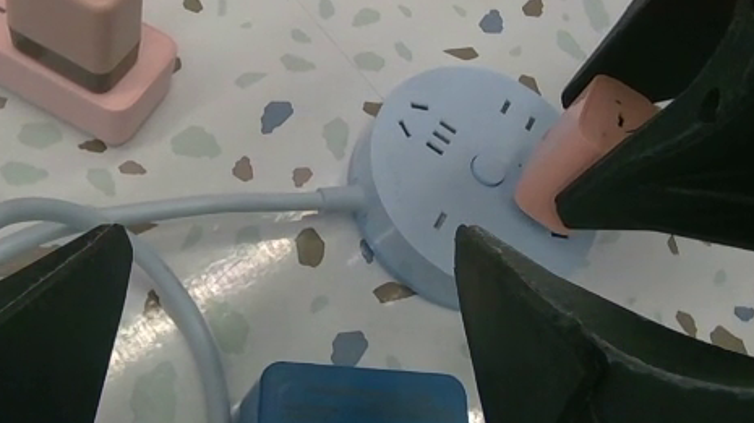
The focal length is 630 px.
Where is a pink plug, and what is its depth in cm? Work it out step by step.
Pixel: (608, 112)
Opposite edges: (532, 217), (627, 88)
Apparent span = √((627 − 532)² + (217 − 88)²) = 160 px
True span ≈ 5.7 cm
Depth = focal length × true span / apparent span = 630 × 5.7 / 160 = 22.4 cm
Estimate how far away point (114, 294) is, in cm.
13.7
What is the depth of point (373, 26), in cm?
31.5
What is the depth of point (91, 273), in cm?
12.3
